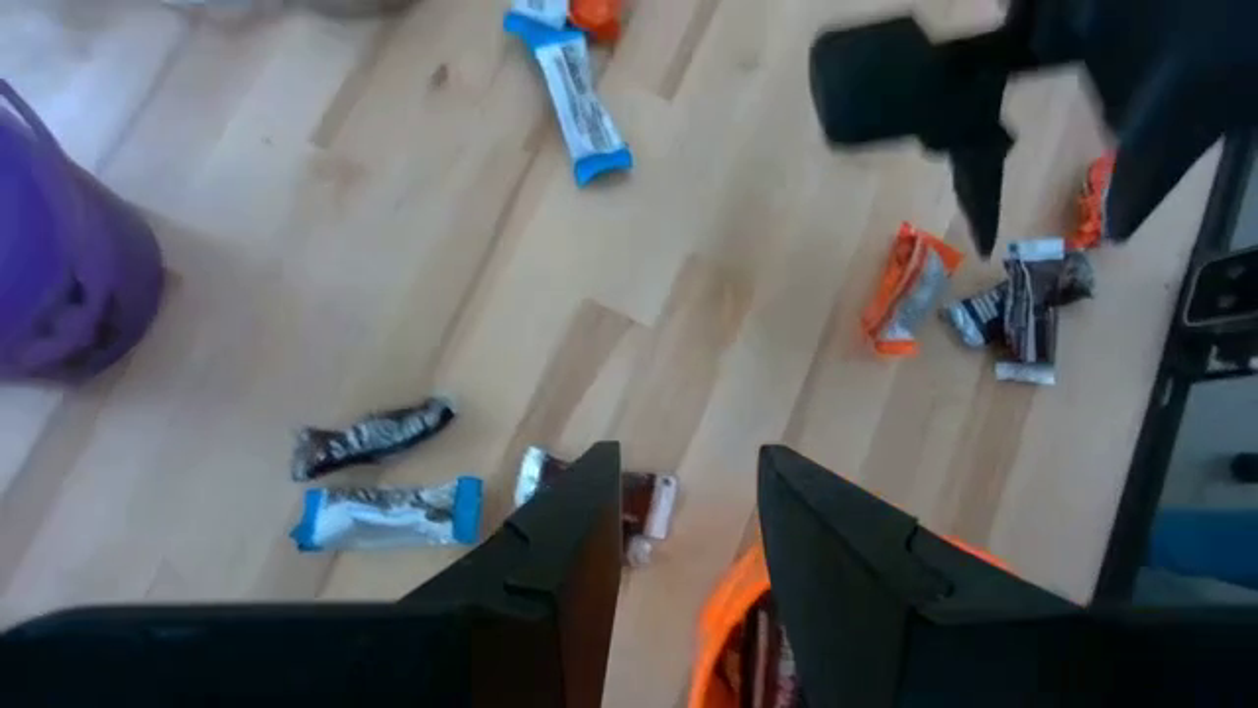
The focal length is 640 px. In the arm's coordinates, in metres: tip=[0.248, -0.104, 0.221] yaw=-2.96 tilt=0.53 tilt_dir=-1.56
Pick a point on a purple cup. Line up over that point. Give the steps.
Purple cup: at (81, 254)
Going straight down, the gripper lands at: (610, 473)
Gap right in the picture ≈ -0.233 m
Gap up in the picture ≈ 0.092 m
Picture right, in the arm's axes = (cos(yaw), sin(yaw)) = (cos(-2.96), sin(-2.96)) = (-0.984, -0.181)
Picture up, in the arm's axes = (-sin(yaw), cos(yaw)) = (0.181, -0.984)
Move = gap right * picture right + gap up * picture up = -0.233 * (-0.984, -0.181) + 0.092 * (0.181, -0.984) = (0.246, -0.048) m
Goal = tip + move = (0.248, -0.104) + (0.246, -0.048) = (0.494, -0.152) m
Distance to move = sqrt(0.246^2 + (-0.048)^2) = 0.251 m
Lined up before the move (within 0.02 m)? 0.251 >= 0.02, so no
